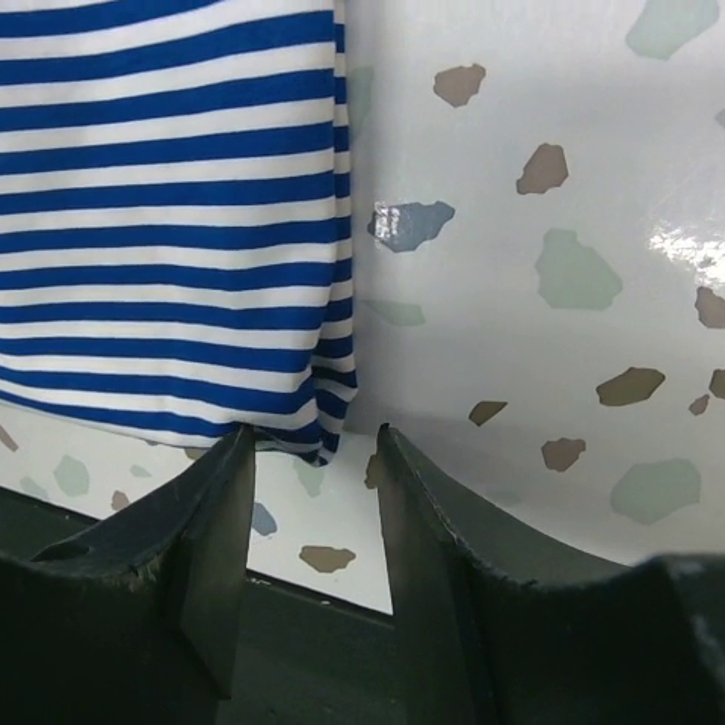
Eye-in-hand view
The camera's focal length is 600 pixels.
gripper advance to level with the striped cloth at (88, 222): 4.4 cm
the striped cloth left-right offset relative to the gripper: left: 5.8 cm
